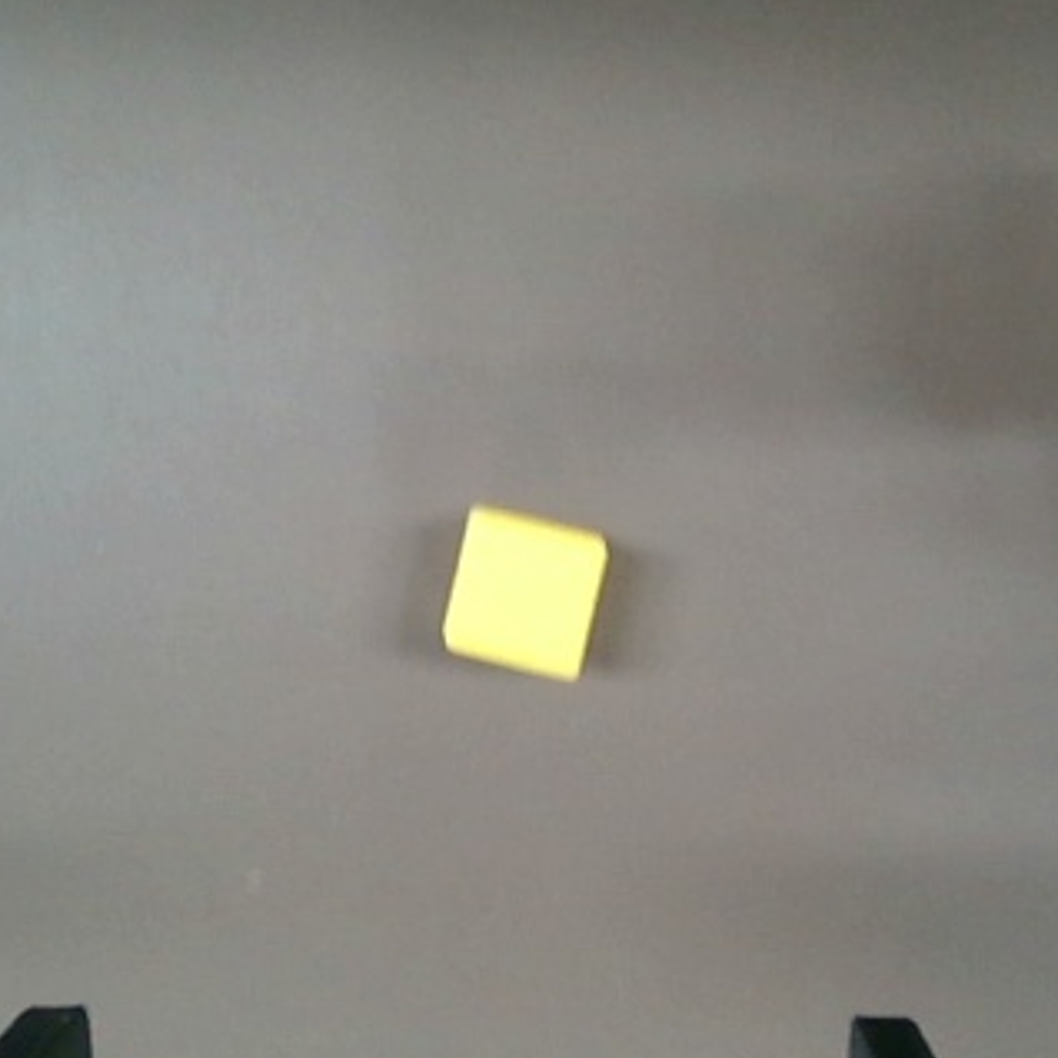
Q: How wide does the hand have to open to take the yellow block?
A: My estimate is 2.0 in.
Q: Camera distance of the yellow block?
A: 18.1 in from the camera.
